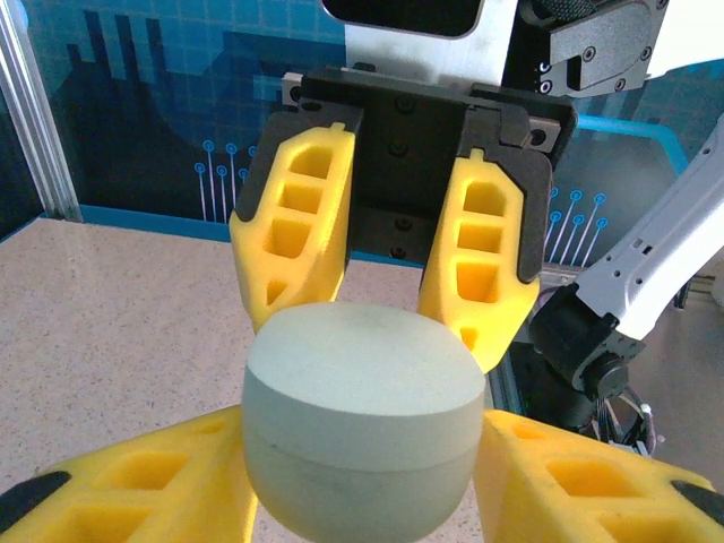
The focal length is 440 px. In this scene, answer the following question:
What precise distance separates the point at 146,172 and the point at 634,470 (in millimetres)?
794

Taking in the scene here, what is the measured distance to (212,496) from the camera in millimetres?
63

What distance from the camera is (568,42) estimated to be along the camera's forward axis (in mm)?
183

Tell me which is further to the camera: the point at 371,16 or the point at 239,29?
the point at 239,29

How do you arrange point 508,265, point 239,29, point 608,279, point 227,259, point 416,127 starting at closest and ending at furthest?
point 508,265, point 416,127, point 608,279, point 239,29, point 227,259

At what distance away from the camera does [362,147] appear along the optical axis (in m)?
0.145

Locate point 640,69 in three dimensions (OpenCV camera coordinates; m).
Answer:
(0.135, -0.098, 0.211)

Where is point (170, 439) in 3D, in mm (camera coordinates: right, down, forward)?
(-31, 27, 71)

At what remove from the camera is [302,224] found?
4.28 inches

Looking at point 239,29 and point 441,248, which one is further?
point 239,29

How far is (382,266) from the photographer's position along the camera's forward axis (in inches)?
26.92

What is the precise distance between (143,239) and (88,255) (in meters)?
0.078

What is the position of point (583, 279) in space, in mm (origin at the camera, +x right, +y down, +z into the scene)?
(200, 8, 395)

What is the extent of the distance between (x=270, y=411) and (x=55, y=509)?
0.092ft

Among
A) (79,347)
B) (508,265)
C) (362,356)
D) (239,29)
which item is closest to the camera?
(362,356)

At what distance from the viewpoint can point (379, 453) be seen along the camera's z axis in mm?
61

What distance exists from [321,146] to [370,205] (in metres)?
0.045

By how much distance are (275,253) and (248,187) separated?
1.8 centimetres

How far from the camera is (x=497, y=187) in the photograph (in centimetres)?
11.4

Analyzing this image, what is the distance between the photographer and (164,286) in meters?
0.594

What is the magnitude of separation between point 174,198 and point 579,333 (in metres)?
0.649

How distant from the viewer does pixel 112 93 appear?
2.142 feet

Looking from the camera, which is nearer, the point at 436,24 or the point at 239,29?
the point at 436,24
